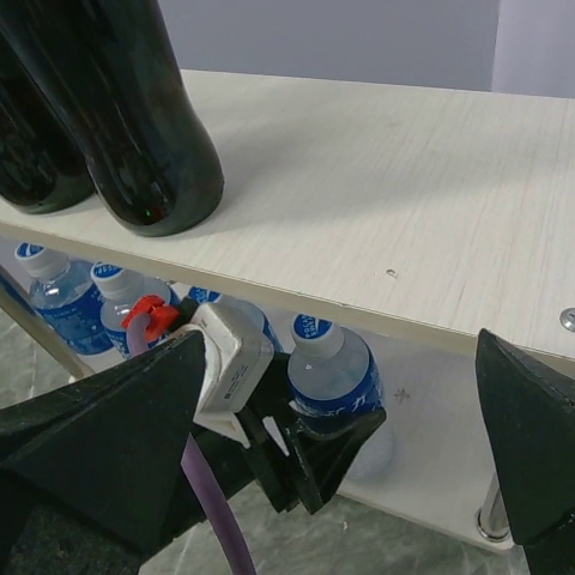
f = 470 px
Fingertips to the white cap at (319, 338), what's the distance? Give it in cm. Digits only.
14.3
Quick one: fingertip distance to the bottle at (98, 56)? Give it in cm. Digits only.
15.0
